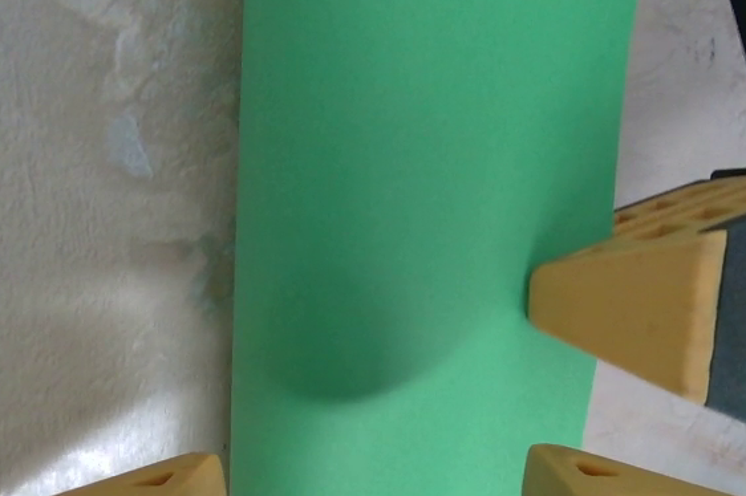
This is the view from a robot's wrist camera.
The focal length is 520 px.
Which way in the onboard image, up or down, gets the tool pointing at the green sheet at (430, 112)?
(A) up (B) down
(A) up
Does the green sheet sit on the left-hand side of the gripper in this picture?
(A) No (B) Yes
(A) No
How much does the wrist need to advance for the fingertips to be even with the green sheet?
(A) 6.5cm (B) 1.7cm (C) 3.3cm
(C) 3.3cm
